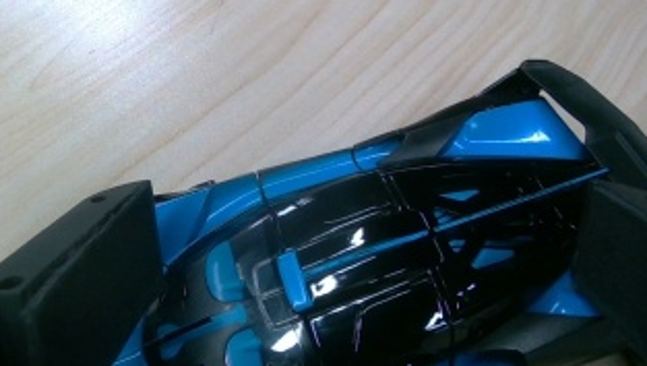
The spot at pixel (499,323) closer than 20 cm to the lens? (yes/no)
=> Yes
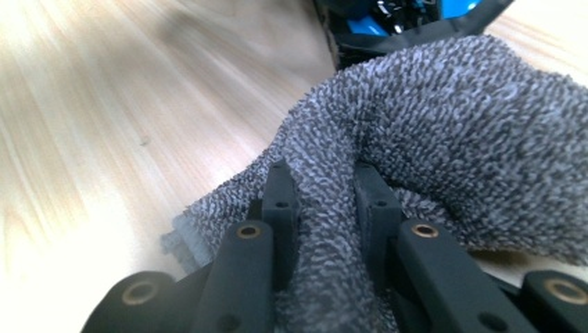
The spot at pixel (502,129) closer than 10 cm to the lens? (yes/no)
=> Yes
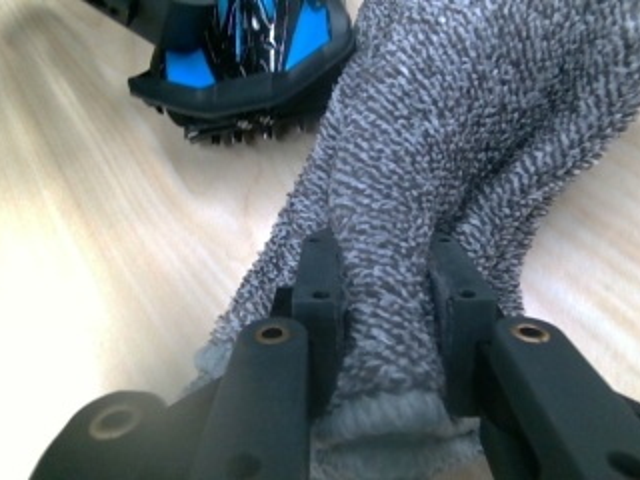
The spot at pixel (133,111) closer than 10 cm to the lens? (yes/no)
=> No
